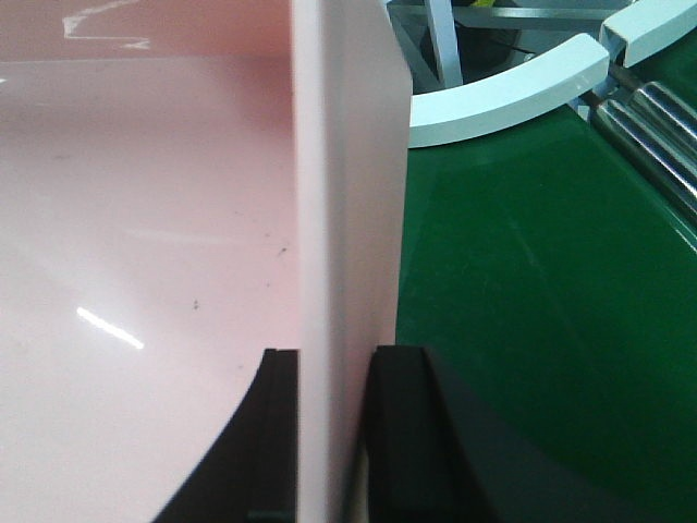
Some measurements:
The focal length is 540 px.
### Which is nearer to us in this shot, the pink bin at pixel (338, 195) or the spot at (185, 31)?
The pink bin at pixel (338, 195)

